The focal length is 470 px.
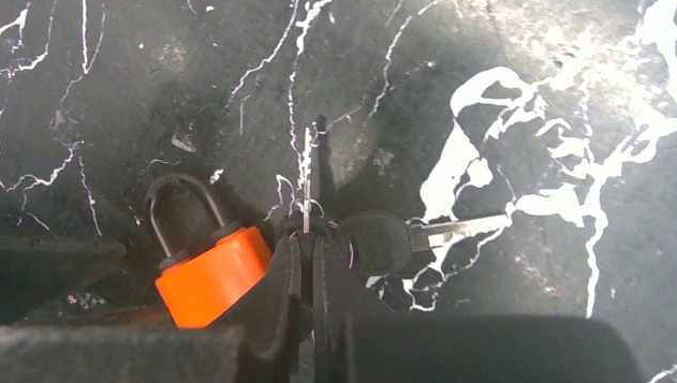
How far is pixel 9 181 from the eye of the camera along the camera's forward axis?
188 millimetres

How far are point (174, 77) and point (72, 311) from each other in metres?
0.117

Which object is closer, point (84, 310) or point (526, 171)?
point (526, 171)

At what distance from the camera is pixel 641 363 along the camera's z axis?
146 millimetres

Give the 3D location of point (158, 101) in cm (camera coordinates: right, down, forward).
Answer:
(-6.4, -3.2, 16.2)

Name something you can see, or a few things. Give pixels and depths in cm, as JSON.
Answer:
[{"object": "padlock", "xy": [210, 278], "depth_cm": 15.1}, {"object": "key", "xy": [307, 171], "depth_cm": 15.6}]

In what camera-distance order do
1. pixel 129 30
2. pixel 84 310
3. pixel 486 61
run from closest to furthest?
1. pixel 486 61
2. pixel 129 30
3. pixel 84 310

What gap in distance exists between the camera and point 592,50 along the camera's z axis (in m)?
0.128

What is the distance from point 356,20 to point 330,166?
4.6 cm

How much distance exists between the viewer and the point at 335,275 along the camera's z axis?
107 mm

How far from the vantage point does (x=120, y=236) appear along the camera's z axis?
18.1cm

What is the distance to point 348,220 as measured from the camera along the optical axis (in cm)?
15.4

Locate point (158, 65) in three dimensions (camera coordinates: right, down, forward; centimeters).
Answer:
(-6.3, -4.4, 15.8)

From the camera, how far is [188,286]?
0.506 ft

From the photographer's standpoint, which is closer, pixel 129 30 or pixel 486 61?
pixel 486 61

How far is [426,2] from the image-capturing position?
0.440ft

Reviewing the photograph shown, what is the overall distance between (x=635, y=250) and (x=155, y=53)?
0.165m

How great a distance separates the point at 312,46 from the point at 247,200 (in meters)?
0.057
